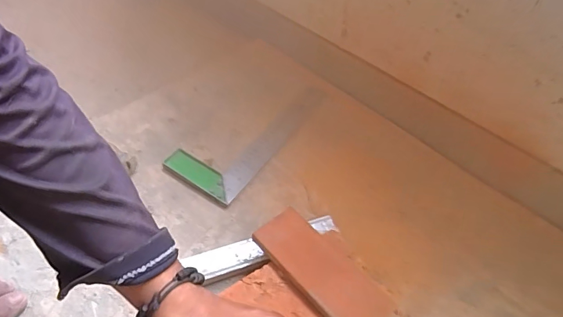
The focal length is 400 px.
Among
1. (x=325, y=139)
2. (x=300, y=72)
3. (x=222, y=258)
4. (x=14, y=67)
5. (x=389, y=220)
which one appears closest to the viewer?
(x=14, y=67)

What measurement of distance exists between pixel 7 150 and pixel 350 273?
36.1 centimetres

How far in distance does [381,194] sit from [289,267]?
0.705ft

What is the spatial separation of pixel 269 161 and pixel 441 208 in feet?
0.843

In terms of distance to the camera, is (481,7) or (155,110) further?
(155,110)

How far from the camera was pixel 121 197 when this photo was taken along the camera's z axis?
272mm

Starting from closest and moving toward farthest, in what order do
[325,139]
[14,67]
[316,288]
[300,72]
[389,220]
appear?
[14,67]
[316,288]
[389,220]
[325,139]
[300,72]

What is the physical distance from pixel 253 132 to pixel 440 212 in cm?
31.1

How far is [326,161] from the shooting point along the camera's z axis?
0.636 m

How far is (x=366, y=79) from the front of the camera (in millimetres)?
689

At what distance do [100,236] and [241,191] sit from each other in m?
0.333

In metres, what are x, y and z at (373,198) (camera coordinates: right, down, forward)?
(0.133, 0.058, 0.599)

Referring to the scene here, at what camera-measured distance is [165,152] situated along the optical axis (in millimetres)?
629

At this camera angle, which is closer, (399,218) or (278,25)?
(399,218)

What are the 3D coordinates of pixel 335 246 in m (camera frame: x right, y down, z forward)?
(0.062, 0.104, 0.482)

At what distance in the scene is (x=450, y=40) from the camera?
0.558 metres

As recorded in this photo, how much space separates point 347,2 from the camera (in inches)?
25.34

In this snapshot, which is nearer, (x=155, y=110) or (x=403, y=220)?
(x=403, y=220)

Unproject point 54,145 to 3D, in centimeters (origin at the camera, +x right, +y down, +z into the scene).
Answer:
(-14.8, -0.8, 24.8)

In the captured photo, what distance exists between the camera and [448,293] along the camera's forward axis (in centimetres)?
51.5

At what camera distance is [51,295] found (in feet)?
1.539

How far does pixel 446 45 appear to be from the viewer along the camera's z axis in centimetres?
56.8

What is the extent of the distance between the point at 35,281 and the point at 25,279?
1.4cm
